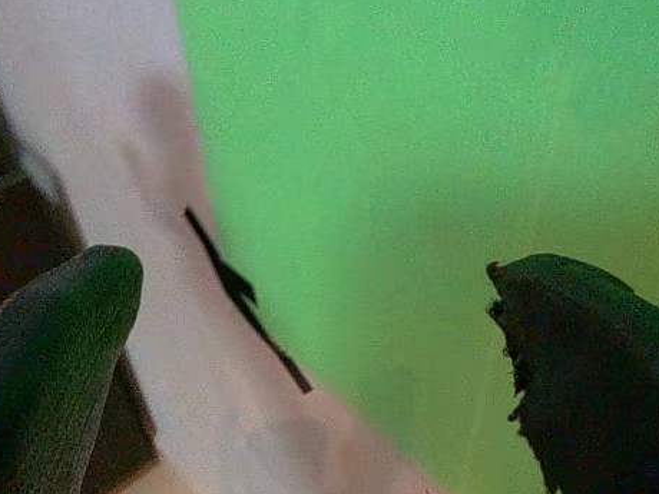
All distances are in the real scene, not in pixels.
Measured point to point, the spot at (403,143) and the spot at (553,52) are 6 cm apart.
The distance from the camera to the spot at (62,321) is 7 cm.
The camera's distance to the spot at (552,362) comes out to 9 cm.
Measured in 3D, the distance from the spot at (520,354) to the spot at (552,362) is 1 cm.
The camera sees the spot at (553,52) at a depth of 14 cm.
The estimated depth of the spot at (520,354) from the camera is 10 cm.
Of the spot at (658,198) and the spot at (403,143), the one in front from the camera's view is the spot at (658,198).
